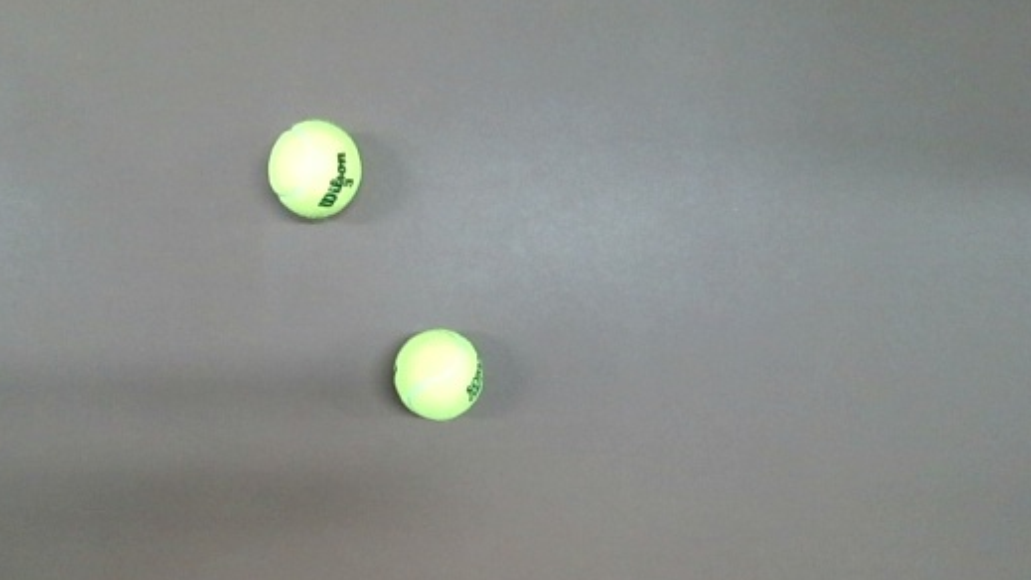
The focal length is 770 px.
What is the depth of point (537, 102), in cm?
59.0
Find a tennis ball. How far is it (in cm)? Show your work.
Position in the image: (316, 167)
Edges: (281, 135), (349, 202)
Span in the image = √((349 - 281)² + (202 - 135)²) = 95 px
Actual span ≈ 6.6 cm
Depth = focal length × actual span / span in the image = 770 × 6.6 / 95 = 53.5 cm
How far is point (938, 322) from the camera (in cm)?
60.8
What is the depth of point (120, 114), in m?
0.593
